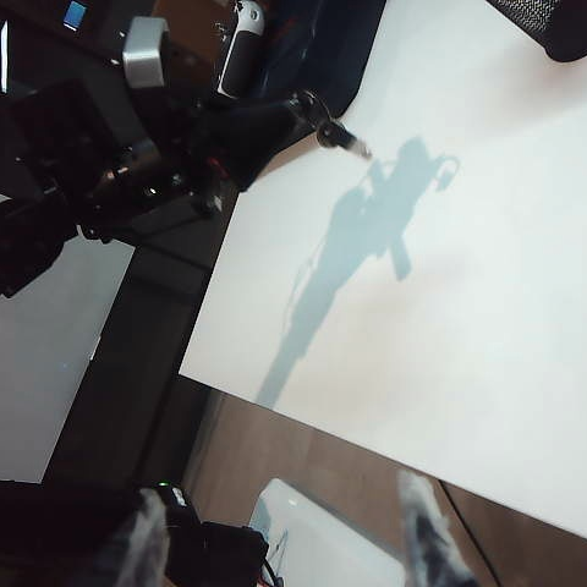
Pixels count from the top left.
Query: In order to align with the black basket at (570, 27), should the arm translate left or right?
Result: Right!
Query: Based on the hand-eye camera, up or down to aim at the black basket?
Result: Go up to aim at the black basket.
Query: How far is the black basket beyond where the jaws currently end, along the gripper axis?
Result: Looks like 396 mm.
